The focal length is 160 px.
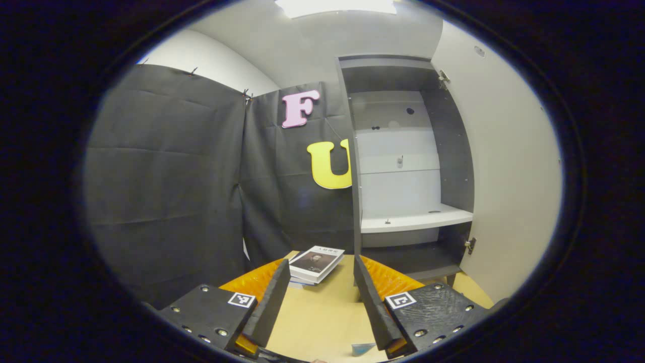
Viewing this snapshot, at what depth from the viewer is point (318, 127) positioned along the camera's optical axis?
463mm

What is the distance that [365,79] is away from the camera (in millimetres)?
248

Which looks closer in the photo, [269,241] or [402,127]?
[402,127]

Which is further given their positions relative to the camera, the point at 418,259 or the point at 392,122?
the point at 392,122

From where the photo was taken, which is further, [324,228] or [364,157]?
[324,228]

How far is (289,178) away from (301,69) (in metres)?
1.200

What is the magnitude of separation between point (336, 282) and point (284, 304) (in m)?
0.119

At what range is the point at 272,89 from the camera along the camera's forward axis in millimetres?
1015

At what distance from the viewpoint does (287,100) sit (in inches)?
19.30

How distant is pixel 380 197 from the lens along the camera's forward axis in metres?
0.297

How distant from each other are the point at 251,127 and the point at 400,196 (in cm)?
52.6

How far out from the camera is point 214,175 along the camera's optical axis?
412mm

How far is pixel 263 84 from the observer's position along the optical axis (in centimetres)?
92.2

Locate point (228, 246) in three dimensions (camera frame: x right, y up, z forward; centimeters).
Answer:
(-29.2, -22.3, 41.1)

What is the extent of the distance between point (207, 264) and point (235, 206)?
0.237m

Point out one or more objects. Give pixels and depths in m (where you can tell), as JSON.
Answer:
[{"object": "cabinet", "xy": [403, 151], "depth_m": 0.288}, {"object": "wooden table", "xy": [317, 322]}]

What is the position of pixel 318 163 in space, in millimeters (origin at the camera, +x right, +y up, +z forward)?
(-9, 67, 447)

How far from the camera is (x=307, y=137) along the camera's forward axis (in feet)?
1.525
